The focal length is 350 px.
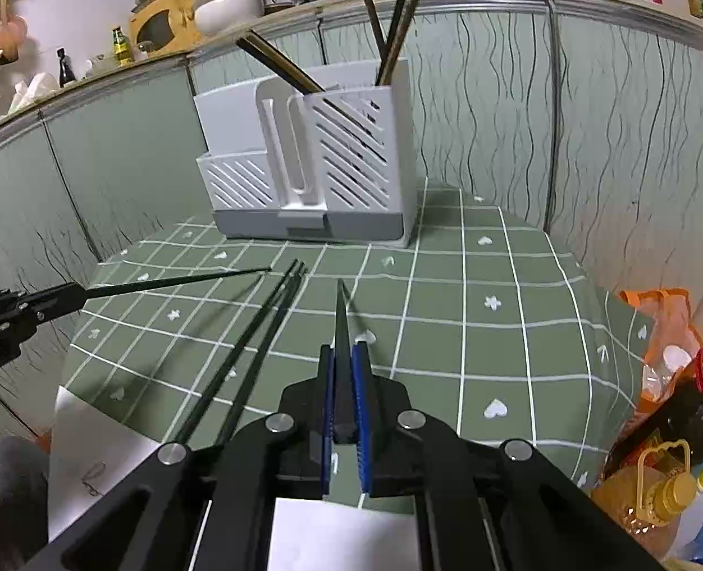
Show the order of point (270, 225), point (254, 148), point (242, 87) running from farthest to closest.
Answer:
point (270, 225) > point (254, 148) > point (242, 87)

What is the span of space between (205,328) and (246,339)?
0.048 m

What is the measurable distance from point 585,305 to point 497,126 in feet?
1.401

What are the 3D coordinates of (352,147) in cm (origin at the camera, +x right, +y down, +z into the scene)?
(0.2, -12.4, 29.5)

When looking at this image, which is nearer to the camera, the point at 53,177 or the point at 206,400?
the point at 206,400

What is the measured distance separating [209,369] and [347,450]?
13.0 cm

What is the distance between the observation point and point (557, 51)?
1.257 feet

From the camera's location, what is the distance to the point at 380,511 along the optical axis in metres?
0.159

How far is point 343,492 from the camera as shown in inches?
6.74

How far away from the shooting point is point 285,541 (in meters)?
0.148

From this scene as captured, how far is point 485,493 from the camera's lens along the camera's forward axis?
0.067 m

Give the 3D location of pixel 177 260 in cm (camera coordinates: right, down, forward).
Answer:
(-22.0, -3.1, 39.7)

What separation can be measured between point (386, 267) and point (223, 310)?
0.158 metres

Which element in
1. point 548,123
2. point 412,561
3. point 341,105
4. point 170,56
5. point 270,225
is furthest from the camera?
point 170,56

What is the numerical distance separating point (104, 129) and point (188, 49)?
1.093 ft

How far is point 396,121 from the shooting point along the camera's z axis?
270mm

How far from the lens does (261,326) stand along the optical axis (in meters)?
0.283

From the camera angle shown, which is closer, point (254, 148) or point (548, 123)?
point (254, 148)

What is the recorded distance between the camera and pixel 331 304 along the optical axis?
0.966 feet

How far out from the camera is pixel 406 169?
32.1cm

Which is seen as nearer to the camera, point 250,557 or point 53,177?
point 250,557

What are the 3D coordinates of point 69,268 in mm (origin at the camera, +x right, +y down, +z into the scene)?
(-664, -35, 615)

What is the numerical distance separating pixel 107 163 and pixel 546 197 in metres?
0.972
